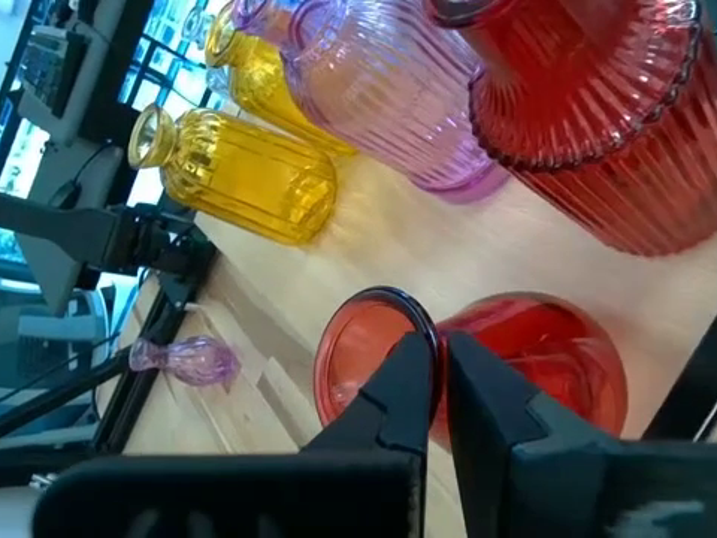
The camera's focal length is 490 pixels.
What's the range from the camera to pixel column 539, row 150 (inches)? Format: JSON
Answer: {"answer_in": 4.5}
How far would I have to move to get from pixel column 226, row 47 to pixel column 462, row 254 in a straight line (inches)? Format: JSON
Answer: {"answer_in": 6.1}
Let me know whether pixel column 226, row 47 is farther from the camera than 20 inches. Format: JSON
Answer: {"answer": false}
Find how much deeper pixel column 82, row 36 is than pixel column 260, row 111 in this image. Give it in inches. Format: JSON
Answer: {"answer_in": 26.4}
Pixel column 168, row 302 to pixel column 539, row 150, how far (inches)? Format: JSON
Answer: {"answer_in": 28.5}
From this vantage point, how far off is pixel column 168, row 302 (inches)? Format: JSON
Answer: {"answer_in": 29.7}
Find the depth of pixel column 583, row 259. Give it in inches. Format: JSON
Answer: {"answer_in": 7.4}
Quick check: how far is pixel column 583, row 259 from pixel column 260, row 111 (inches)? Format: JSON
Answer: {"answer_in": 7.2}
